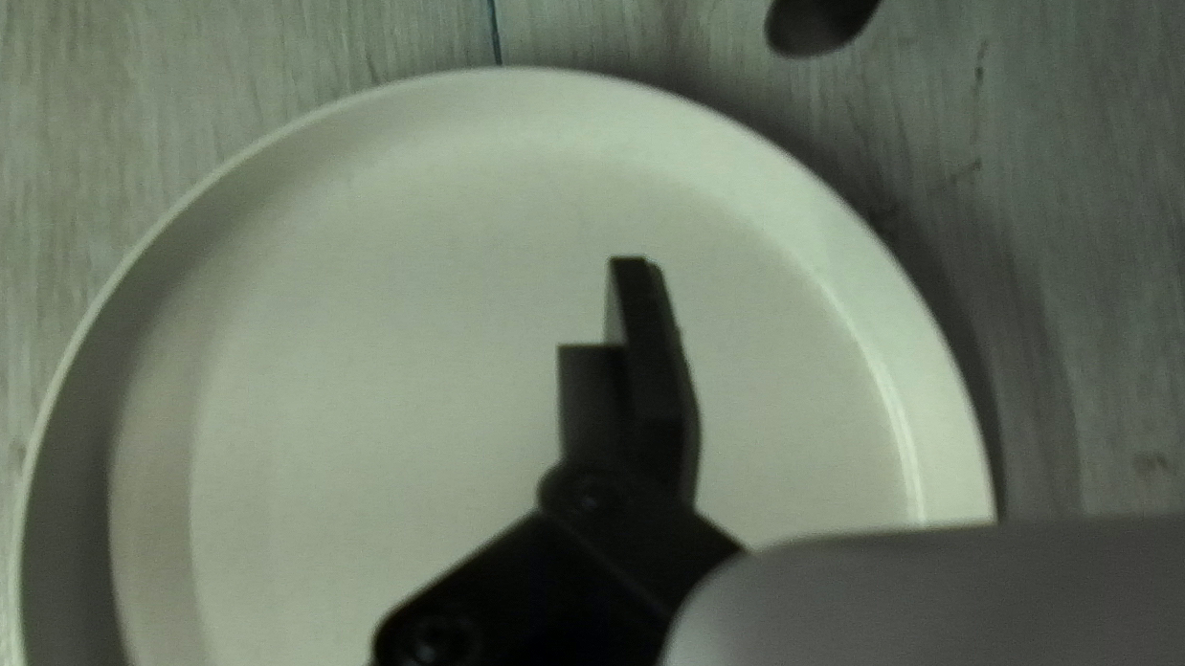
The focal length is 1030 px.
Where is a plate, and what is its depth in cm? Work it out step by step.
Pixel: (295, 431)
Opposite edges: (22, 557), (871, 231)
Apparent size = √((871 − 22)² + (557 − 231)²) = 909 px
Physical size ≈ 23.6 cm
Distance = focal length × physical size ÷ apparent size = 1030 × 23.6 ÷ 909 = 26.7 cm
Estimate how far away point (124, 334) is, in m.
0.27
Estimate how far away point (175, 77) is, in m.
0.29
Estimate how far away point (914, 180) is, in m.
0.31
